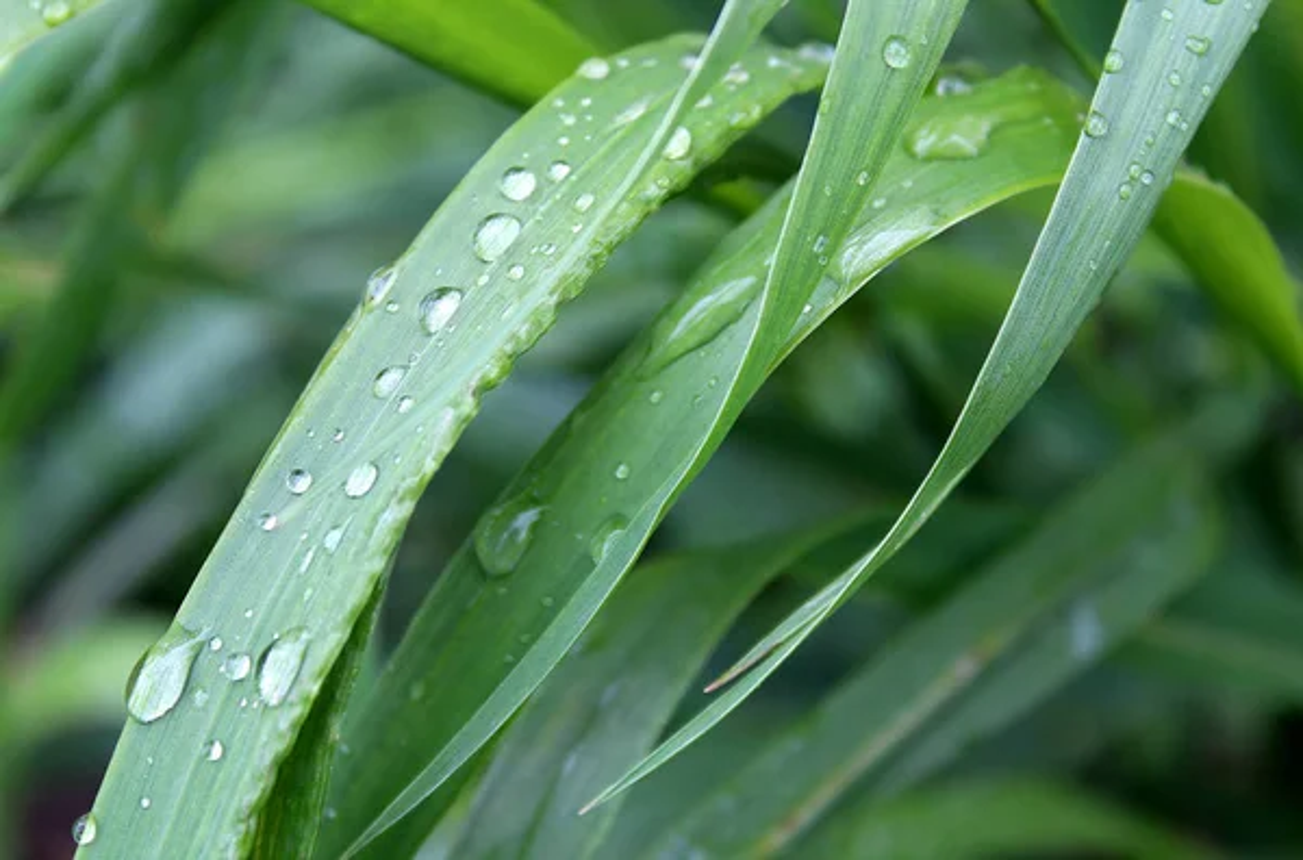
1. how long is the large water droplet at pixel (700, 322)
(Unit: cm) Just the number.
1.0
2. Find the real distance, not the image one, between the small water bead at pixel (161, 674) and the light green leaf at pixel (980, 652). (Unit: cm) Just the number.
9.8
3. how wide would u say the light green leaf at pixel (980, 652) is
(Unit: cm) Just the number.
1.4
4. Find the distance between the green grass blade at pixel (661, 441) and the large water droplet at pixel (700, 322). (Unit: cm) Just the number.
1.0
